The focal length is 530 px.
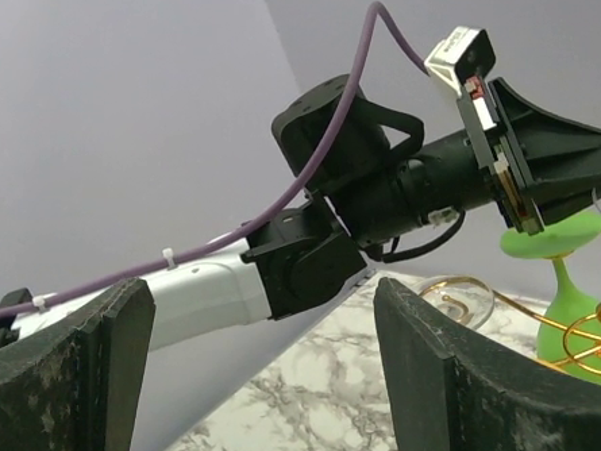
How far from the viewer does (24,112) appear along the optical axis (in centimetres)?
69.3

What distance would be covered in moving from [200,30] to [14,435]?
0.859m

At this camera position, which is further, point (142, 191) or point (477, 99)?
point (142, 191)

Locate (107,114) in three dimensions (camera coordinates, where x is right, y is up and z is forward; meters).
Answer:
(-0.284, 0.164, 0.766)

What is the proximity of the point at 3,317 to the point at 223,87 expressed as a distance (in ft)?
1.969

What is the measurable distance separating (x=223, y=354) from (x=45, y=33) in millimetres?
585

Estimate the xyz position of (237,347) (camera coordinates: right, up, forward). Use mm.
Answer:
(-116, -222, 959)

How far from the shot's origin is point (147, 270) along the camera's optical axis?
1.277 feet

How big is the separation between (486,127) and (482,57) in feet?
0.295

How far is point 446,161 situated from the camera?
0.368 metres

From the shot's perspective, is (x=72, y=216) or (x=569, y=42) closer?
(x=569, y=42)

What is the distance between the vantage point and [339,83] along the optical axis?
14.69 inches

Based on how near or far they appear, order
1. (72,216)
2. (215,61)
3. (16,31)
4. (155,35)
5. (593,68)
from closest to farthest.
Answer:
(593,68) → (16,31) → (72,216) → (155,35) → (215,61)

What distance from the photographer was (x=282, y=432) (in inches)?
31.01

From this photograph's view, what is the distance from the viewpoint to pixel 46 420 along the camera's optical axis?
8.2 centimetres

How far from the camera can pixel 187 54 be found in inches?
33.06

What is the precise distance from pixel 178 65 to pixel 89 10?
15.3cm

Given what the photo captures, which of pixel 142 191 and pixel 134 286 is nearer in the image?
pixel 134 286

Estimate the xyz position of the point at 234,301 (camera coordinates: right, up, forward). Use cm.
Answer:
(-4.8, -5.5, 38.4)

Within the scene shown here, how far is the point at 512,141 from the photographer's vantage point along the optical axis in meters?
0.349

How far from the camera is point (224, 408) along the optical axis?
2.881 ft

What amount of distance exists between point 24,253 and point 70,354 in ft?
2.314

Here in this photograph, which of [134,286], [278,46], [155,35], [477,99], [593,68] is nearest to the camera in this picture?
[134,286]
